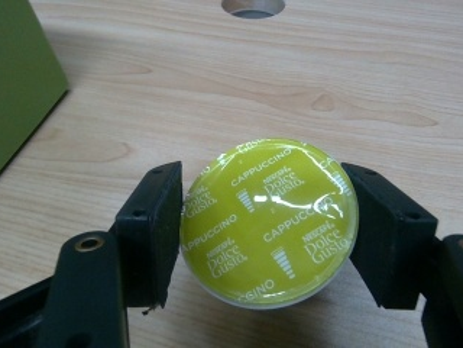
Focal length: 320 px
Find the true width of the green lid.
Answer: 4 cm
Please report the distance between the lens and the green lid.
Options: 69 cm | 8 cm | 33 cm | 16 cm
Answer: 8 cm
